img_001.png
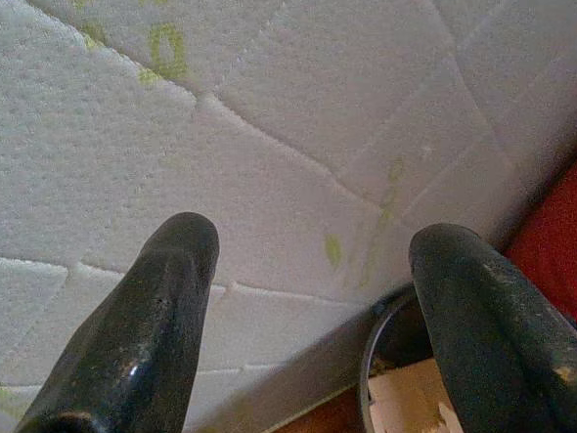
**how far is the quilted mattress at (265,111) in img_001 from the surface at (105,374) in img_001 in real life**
13.8 cm

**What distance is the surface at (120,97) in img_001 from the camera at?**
13.9 cm

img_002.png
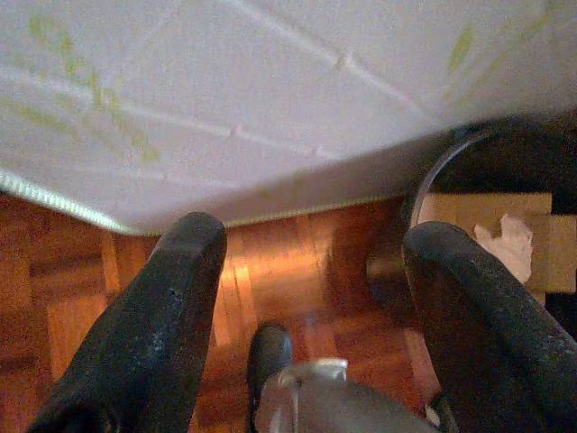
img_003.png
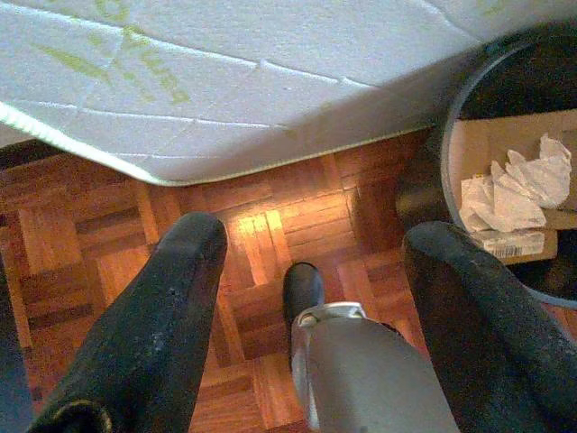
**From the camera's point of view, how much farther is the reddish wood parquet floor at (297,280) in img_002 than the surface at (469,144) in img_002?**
23.7 cm

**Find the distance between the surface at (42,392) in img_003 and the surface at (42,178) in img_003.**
38.1 cm

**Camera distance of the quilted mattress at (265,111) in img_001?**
17.3 cm

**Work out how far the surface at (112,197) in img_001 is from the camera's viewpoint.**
16.6 cm

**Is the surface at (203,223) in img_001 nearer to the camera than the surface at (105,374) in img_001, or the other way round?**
the surface at (105,374) in img_001

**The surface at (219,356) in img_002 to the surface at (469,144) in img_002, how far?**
48.0 cm

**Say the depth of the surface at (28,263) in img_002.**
60.6 cm

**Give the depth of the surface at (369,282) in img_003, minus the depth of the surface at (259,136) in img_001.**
46.4 cm

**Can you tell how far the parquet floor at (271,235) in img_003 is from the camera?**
65.2 cm

